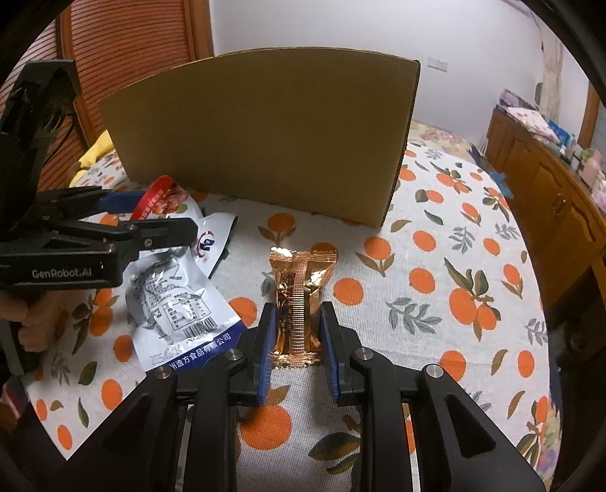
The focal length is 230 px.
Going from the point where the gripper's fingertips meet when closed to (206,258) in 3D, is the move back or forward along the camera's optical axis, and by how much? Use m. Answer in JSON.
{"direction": "forward", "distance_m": 0.019}

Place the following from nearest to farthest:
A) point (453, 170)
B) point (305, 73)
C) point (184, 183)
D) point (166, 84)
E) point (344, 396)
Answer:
point (344, 396)
point (305, 73)
point (166, 84)
point (184, 183)
point (453, 170)

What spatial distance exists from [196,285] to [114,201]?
11.0cm

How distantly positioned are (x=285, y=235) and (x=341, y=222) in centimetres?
4.4

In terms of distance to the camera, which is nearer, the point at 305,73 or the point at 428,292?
the point at 305,73

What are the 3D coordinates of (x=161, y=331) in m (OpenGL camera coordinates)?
(-0.078, -0.046, -0.112)

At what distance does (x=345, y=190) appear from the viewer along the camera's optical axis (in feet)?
0.51

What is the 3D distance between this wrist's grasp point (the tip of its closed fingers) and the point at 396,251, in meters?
0.08

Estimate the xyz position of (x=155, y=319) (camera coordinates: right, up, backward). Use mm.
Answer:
(-83, -41, -115)

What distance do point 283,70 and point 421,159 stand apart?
22.2 centimetres

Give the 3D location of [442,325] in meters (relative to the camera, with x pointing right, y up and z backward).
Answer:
(0.089, -0.046, -0.118)

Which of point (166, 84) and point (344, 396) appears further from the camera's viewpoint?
point (166, 84)

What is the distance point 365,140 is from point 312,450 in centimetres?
16.6

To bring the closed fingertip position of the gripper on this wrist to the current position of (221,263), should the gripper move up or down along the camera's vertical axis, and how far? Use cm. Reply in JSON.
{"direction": "up", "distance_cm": 2.8}

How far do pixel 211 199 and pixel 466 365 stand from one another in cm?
23.7

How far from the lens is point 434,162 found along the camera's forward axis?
247mm

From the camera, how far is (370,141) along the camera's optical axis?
0.389ft

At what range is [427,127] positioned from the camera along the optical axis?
1.05 meters

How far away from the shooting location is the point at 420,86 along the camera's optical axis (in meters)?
1.35

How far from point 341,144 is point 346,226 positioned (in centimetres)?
6.6

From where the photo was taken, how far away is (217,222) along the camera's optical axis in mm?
162

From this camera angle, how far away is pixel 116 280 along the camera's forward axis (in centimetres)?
8.1

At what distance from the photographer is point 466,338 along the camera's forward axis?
0.11 meters

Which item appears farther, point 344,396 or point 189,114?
point 189,114

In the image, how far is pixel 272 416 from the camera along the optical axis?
9.3 cm

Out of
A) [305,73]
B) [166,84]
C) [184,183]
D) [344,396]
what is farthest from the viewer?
[184,183]

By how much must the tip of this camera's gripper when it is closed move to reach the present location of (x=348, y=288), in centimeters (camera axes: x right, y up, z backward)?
(3.1, 1.3, -1.0)
